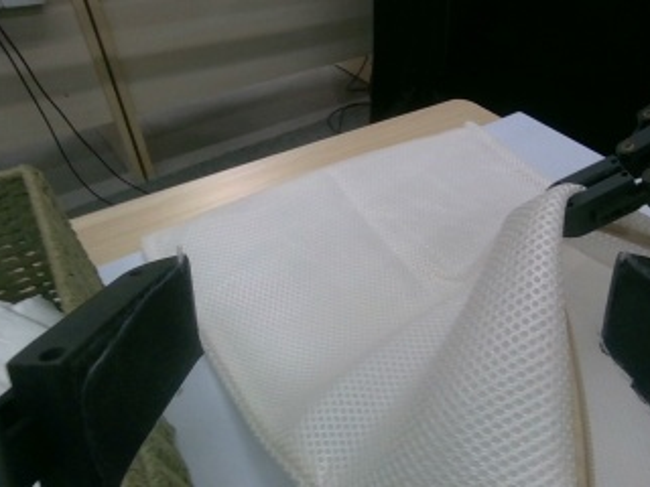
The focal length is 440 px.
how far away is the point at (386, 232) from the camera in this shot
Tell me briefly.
That's 39.5cm.
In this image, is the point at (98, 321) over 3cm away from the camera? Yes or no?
yes
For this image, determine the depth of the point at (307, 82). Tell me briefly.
Its depth is about 184.9cm.
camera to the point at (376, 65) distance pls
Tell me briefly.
I'd say 141.0cm.
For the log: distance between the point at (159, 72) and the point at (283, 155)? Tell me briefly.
roughly 104.4cm
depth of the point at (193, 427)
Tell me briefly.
It's about 27.8cm away.
